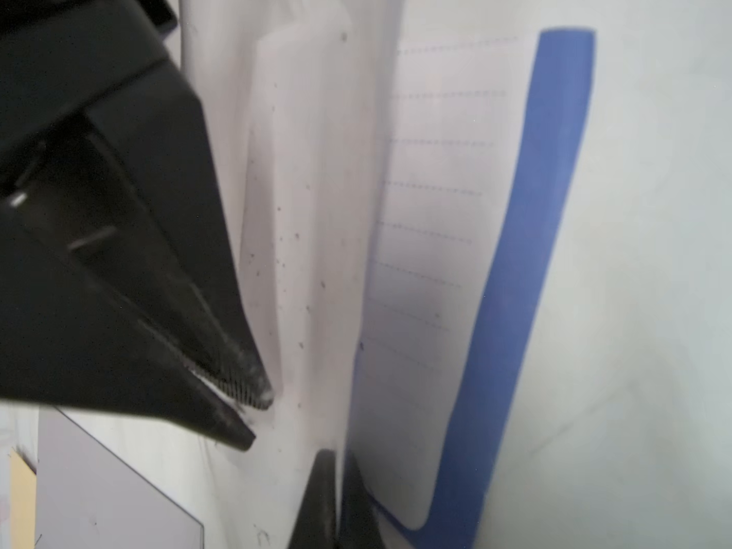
From the image, the width of the paper near (461, 85) is estimated at 28 mm.
From the look of it, the paper near (461, 85) is 76 mm from the camera.
Measured along its longest side, the paper near (461, 85) is about 107 mm.
